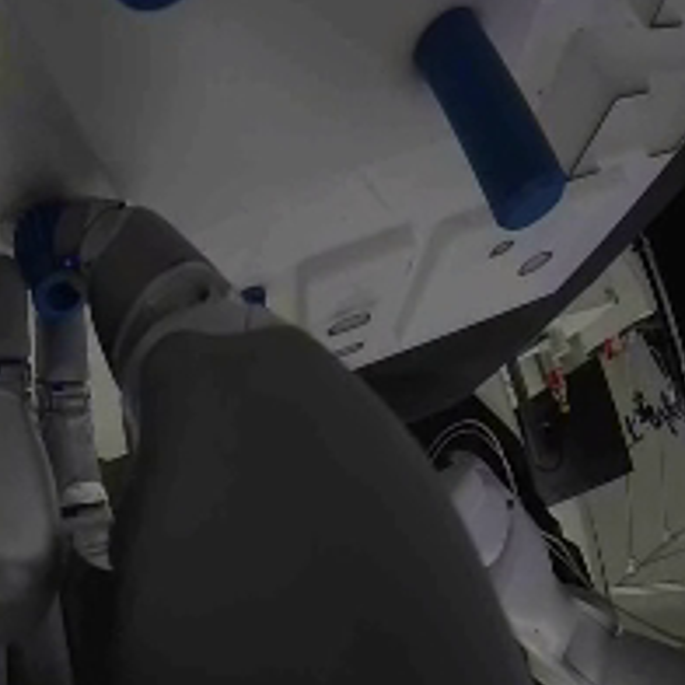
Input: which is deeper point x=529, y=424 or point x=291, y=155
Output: point x=529, y=424
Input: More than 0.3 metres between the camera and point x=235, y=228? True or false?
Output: false
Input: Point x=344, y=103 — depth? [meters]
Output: 0.109 metres
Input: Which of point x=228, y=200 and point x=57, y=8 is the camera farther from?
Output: point x=228, y=200
